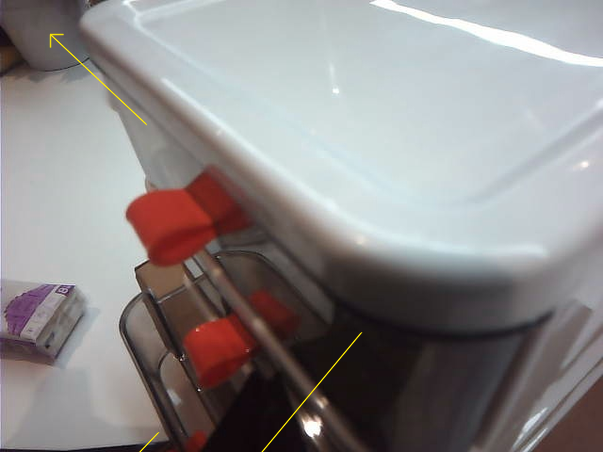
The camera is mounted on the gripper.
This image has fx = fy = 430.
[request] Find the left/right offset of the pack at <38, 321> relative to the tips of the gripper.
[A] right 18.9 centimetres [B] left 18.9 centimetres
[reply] B
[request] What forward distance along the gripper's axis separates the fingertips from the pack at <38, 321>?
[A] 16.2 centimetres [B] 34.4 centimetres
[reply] A
